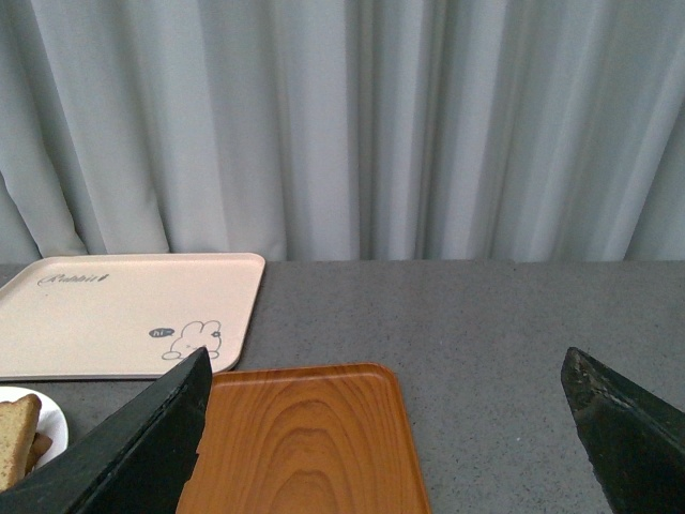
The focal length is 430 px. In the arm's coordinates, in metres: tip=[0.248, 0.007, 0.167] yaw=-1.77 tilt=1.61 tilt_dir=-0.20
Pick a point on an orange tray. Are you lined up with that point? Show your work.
Orange tray: at (303, 439)
Going straight down, the gripper lands: below the picture
Error right in the picture ≈ -0.053 m
Error up in the picture ≈ 0.201 m
Picture right, in the arm's axes = (cos(yaw), sin(yaw)) = (cos(-1.77), sin(-1.77)) = (-0.198, -0.980)
Picture up, in the arm's axes = (-sin(yaw), cos(yaw)) = (0.980, -0.198)
Move = error right · picture right + error up · picture up = -0.053 · (-0.198, -0.980) + 0.201 · (0.980, -0.198) = (0.207, 0.012) m
New position = tip + move = (0.248, 0.007) + (0.207, 0.012) = (0.455, 0.019) m
Distance to move = √(0.207² + 0.012²) = 0.207 m
Lined up (within 0.02 m)? 0.207 ≥ 0.02, so no
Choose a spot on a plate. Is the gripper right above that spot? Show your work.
Plate: at (50, 422)
Going straight down, the gripper lands: below the picture
Error right in the picture ≈ -0.290 m
Error up in the picture ≈ 0.203 m
Picture right, in the arm's axes = (cos(yaw), sin(yaw)) = (cos(-1.77), sin(-1.77)) = (-0.198, -0.980)
Picture up, in the arm's axes = (-sin(yaw), cos(yaw)) = (0.980, -0.198)
Move = error right · picture right + error up · picture up = -0.290 · (-0.198, -0.980) + 0.203 · (0.980, -0.198) = (0.256, 0.244) m
New position = tip + move = (0.248, 0.007) + (0.256, 0.244) = (0.504, 0.251) m
Distance to move = √(0.256² + 0.244²) = 0.354 m
Lined up (within 0.02 m)? 0.354 ≥ 0.02, so no
